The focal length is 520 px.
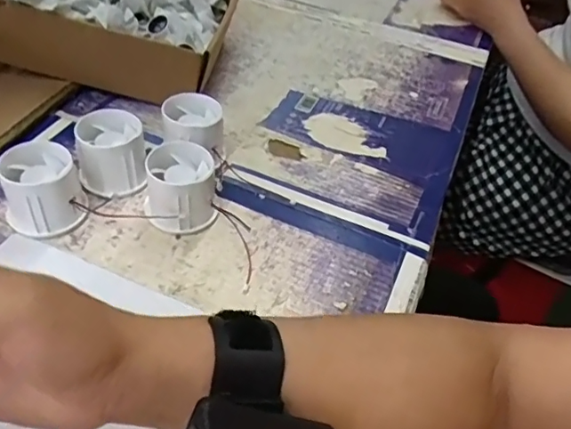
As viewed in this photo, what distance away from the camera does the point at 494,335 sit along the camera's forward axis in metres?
0.31

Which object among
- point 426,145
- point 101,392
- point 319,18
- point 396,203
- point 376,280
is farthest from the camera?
point 319,18

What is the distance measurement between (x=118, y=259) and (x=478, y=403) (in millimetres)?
259

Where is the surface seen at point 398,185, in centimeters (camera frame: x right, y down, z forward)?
(10.2, -2.6, 47.6)

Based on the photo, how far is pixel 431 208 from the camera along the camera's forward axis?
1.523 ft

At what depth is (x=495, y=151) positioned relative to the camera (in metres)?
0.73

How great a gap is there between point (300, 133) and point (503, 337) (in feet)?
0.94

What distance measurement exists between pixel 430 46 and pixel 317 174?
1.040ft

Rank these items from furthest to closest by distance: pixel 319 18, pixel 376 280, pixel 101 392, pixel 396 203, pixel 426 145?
pixel 319 18 > pixel 426 145 > pixel 396 203 > pixel 376 280 > pixel 101 392

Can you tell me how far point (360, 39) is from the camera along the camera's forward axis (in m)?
0.67

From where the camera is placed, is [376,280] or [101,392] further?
[376,280]

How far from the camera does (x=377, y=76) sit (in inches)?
24.19

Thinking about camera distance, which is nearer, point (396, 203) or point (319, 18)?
point (396, 203)

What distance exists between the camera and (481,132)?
742 millimetres

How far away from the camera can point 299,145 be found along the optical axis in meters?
0.51

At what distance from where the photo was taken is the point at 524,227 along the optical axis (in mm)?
730

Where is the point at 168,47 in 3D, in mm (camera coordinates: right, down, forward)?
(-105, -150, 470)

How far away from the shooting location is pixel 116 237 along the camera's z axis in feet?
1.31

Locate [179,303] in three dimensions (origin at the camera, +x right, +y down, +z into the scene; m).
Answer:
(-0.074, 0.062, 0.366)

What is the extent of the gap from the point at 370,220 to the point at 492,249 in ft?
1.31

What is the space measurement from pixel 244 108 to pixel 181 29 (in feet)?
0.32

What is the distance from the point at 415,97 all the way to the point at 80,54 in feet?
1.17

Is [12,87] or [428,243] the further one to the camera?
[12,87]
